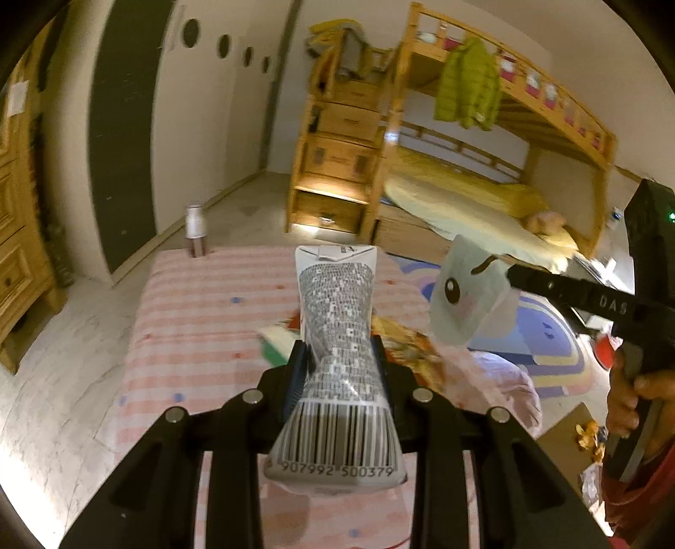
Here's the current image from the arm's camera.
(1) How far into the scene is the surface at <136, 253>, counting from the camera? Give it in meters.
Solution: 0.945 m
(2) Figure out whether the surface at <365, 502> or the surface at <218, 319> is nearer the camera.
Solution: the surface at <365, 502>
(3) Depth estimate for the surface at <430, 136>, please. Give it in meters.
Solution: 2.264 m
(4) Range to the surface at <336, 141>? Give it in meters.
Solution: 1.481 m
